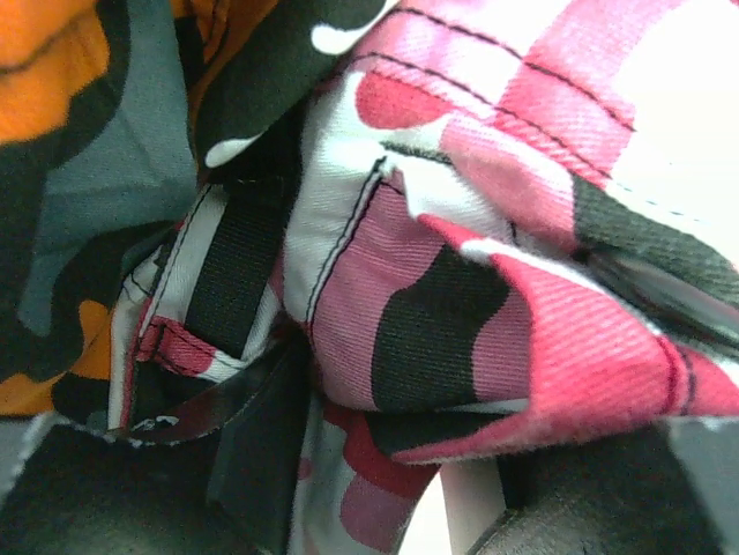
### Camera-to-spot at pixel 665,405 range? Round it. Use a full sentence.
Along the camera's viewing axis, the spot at pixel 665,405 is 0.05m out.

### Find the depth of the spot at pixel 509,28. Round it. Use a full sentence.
Relative to the camera, the spot at pixel 509,28 sits at a depth of 0.07m.

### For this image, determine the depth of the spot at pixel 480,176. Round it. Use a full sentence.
From where the picture was taken, the spot at pixel 480,176 is about 0.07m away.

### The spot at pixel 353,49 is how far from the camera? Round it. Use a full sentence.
The z-distance from the camera to the spot at pixel 353,49 is 0.08m.

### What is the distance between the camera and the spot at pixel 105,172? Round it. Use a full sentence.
Along the camera's viewing axis, the spot at pixel 105,172 is 0.07m out.

